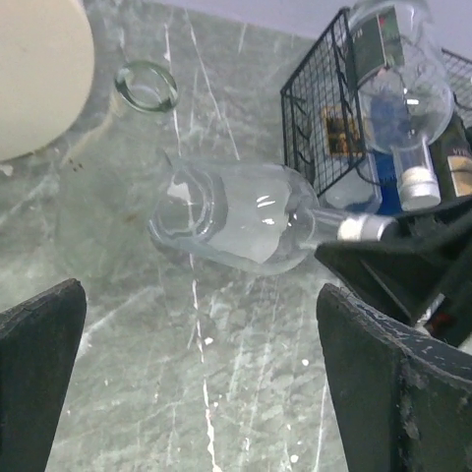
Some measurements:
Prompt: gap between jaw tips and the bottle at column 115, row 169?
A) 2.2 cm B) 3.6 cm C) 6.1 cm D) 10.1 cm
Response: D

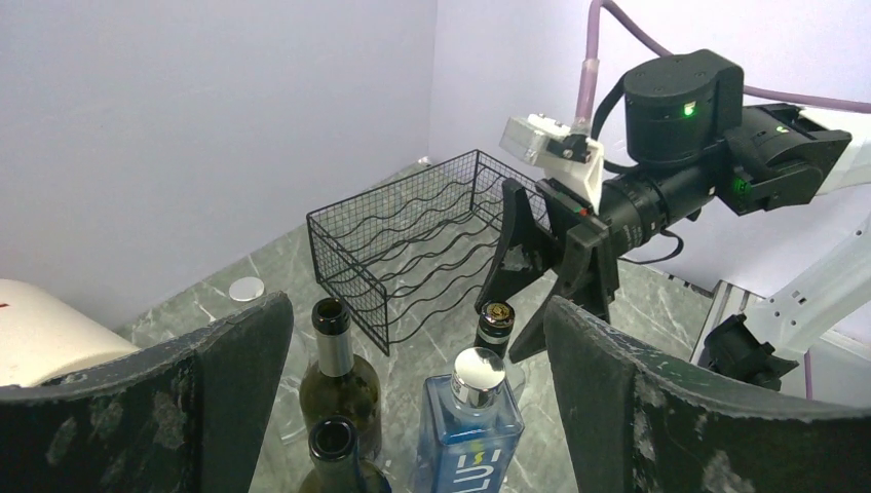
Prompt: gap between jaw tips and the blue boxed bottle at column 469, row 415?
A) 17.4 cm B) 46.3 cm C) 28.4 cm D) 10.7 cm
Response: A

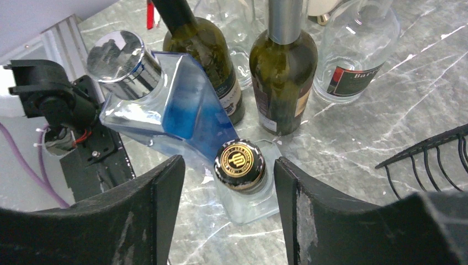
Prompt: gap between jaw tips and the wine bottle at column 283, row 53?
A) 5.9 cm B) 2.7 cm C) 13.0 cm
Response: C

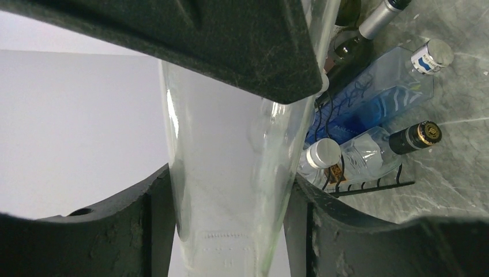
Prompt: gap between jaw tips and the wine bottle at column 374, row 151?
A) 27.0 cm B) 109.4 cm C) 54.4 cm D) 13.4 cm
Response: A

